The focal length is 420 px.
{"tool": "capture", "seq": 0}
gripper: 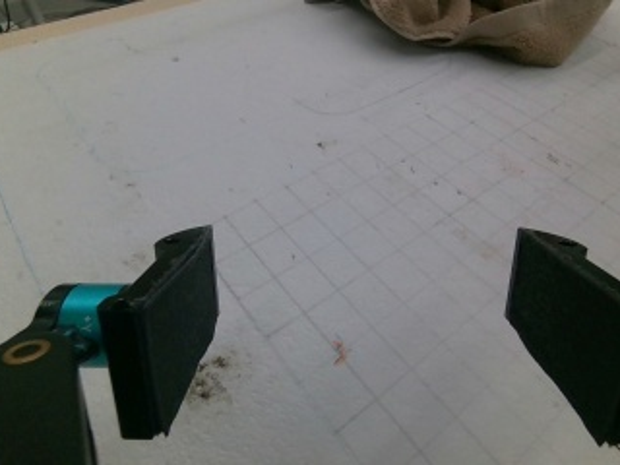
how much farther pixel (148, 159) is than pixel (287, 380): 9 centimeters.
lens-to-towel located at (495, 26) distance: 32 centimeters.
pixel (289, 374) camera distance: 17 centimeters.
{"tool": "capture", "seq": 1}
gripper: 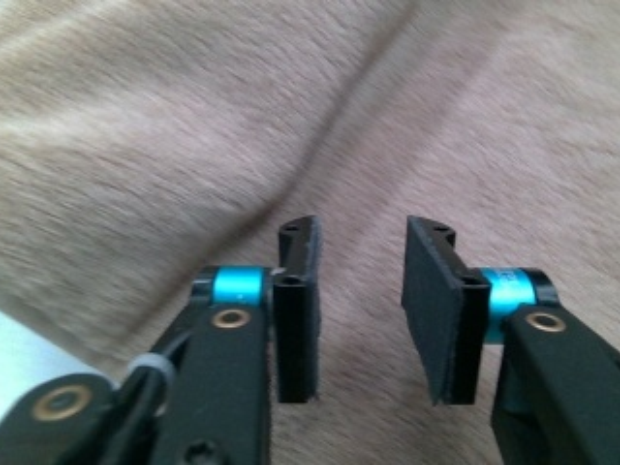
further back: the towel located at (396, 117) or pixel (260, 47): The towel located at (396, 117).
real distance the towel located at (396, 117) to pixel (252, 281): 11 centimeters.
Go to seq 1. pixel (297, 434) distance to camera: 11 centimeters.
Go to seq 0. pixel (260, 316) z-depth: 19 centimeters.
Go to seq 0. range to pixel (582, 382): 8 centimeters.
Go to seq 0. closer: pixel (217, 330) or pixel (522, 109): Pixel (217, 330).
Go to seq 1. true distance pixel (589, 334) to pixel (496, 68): 14 centimeters.
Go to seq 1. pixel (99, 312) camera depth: 10 centimeters.
